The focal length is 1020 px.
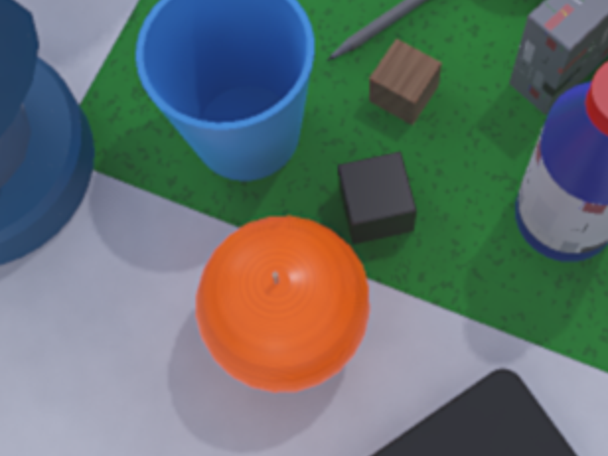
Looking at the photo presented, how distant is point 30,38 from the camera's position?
43.0 cm

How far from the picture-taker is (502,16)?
1.845 ft

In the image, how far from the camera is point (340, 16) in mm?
568

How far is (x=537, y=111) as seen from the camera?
0.542 m

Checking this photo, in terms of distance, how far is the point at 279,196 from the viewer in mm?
535

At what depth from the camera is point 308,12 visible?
22.44 inches

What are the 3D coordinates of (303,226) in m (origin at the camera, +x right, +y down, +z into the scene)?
(0.000, -0.001, 0.463)

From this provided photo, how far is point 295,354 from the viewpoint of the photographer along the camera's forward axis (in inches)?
17.48

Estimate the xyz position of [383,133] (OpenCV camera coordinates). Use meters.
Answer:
(0.043, -0.051, 0.543)

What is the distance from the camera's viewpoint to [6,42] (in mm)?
418

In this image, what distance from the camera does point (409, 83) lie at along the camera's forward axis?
0.522 meters
